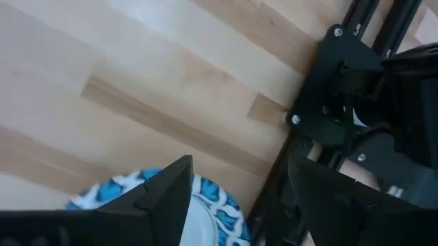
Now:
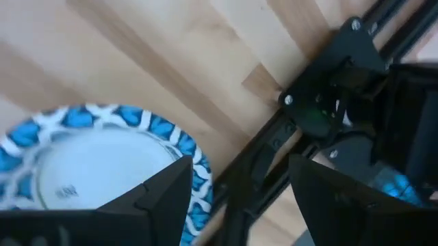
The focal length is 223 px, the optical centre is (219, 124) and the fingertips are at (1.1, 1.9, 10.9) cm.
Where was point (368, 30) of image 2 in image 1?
[353, 32]
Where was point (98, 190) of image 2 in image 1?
out of view
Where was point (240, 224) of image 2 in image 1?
out of view
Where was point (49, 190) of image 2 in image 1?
out of view
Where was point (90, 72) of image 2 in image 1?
[111, 146]
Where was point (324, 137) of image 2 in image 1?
[342, 144]
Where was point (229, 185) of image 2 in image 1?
[262, 217]
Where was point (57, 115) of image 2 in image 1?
[91, 193]
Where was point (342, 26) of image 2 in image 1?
[326, 37]
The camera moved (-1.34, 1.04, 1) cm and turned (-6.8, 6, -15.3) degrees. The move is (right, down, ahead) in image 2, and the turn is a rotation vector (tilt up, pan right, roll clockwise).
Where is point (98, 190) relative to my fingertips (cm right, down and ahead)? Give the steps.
In image 1: out of view, so can't triangulate
Estimated depth ~ 21.0 cm
Right of the camera = (x - centre x) * depth / focal length = (98 - 219) * 21.0 / 223 = -11.4 cm
Down from the camera = (y - centre y) * depth / focal length = (190 - 124) * 21.0 / 223 = 6.2 cm
From the fingertips = (right, down, depth) - fingertips = (-11.4, 6.2, 21.0) - (1.1, 1.9, 10.9) = (-12.5, 4.3, 10.1) cm
Between the fingers? no
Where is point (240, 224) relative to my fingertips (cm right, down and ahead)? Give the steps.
In image 1: out of view, so can't triangulate
Estimated depth ~ 21.3 cm
Right of the camera ~ 2.1 cm
Down from the camera ~ 9.7 cm
From the fingertips = (right, down, depth) - fingertips = (2.1, 9.7, 21.3) - (1.1, 1.9, 10.9) = (1.0, 7.8, 10.4) cm
Between the fingers? no
